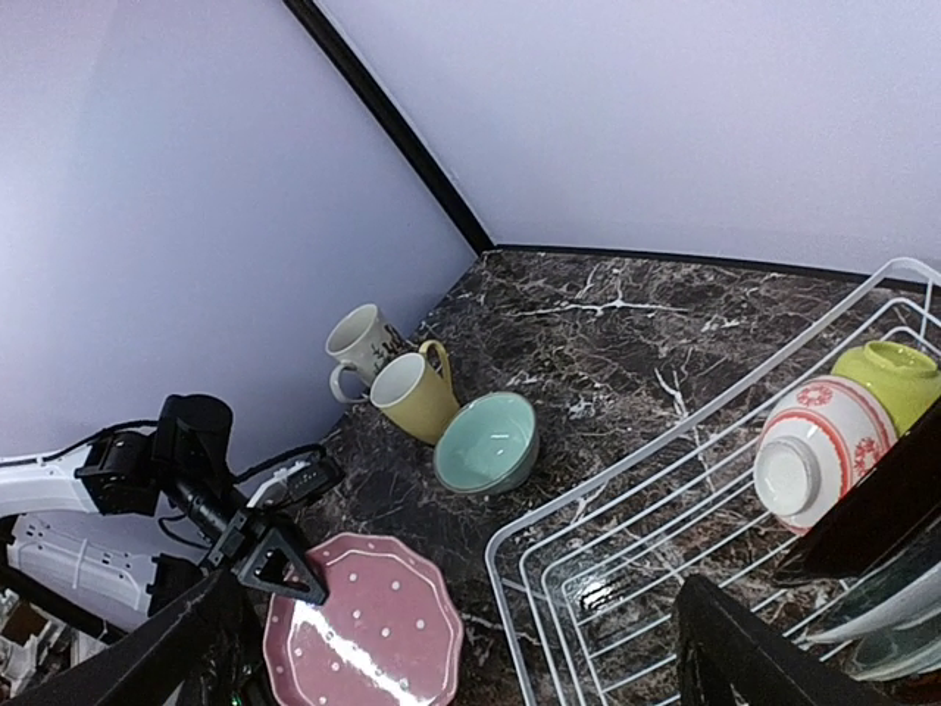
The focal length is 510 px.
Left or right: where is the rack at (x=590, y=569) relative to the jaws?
right
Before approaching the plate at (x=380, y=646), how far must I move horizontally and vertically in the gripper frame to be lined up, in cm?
6.7 cm left; 30.1 cm down
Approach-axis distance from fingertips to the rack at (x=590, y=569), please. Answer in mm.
approximately 222 mm
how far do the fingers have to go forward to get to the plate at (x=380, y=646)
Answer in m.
approximately 0.172 m
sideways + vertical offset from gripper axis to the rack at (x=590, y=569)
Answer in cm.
11.6 cm right; 25.7 cm down
